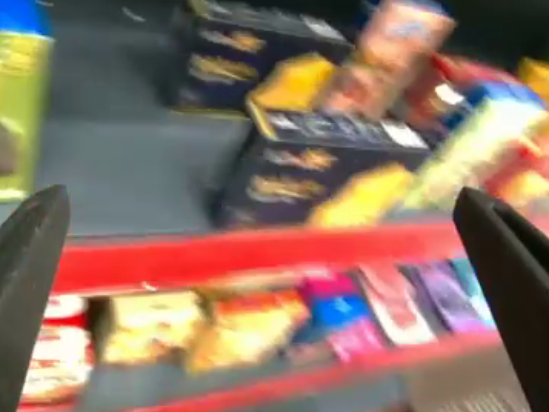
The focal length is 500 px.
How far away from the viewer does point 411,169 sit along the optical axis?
17.03 inches

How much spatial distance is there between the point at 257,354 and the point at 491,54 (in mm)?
598

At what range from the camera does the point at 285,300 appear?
692 millimetres

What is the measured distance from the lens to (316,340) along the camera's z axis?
78.7 centimetres

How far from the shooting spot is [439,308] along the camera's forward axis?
1.015 meters

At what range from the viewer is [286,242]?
0.438 metres

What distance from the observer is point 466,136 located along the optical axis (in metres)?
0.454

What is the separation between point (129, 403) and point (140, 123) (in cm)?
42.0

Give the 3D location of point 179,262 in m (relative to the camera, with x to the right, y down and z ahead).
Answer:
(-0.075, 0.043, 0.389)

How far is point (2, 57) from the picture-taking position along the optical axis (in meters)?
0.256

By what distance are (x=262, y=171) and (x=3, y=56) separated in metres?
0.179

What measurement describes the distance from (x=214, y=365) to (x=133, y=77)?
1.452 feet

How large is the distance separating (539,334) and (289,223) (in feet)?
1.098

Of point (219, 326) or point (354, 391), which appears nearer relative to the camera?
point (219, 326)

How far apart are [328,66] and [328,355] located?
52.4 cm

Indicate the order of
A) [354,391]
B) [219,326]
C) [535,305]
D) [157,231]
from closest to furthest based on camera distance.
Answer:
[535,305], [157,231], [219,326], [354,391]

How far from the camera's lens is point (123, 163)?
409mm

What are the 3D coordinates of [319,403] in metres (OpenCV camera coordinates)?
(0.101, 0.465, 1.203)

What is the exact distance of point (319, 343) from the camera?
2.679 feet

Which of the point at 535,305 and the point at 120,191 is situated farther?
the point at 120,191

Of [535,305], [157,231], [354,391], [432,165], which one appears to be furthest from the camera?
[354,391]

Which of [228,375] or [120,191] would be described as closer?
[120,191]

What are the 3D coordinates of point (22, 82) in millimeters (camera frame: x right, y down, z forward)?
(-141, -69, 272)
